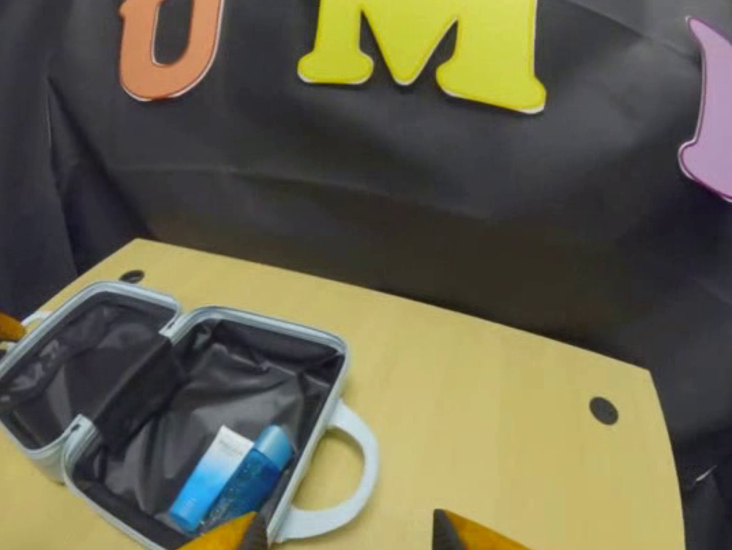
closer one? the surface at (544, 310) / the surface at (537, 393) The surface at (537, 393)
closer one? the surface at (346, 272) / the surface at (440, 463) The surface at (440, 463)
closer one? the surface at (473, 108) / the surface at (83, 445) The surface at (83, 445)
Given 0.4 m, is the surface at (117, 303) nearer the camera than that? Nope
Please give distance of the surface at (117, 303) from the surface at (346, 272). Around 0.399 m
